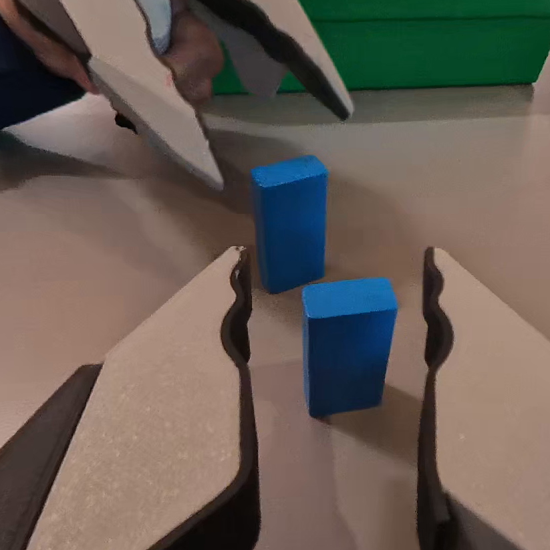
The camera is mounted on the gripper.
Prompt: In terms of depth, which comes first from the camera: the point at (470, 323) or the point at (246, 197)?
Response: the point at (470, 323)

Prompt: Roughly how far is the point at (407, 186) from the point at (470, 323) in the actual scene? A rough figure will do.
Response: roughly 23 cm

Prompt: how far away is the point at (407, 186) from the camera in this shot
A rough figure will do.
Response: roughly 31 cm

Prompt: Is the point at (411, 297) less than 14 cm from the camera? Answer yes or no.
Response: no

